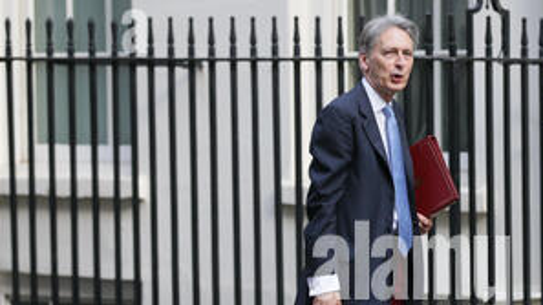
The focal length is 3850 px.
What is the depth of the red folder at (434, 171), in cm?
1495.3
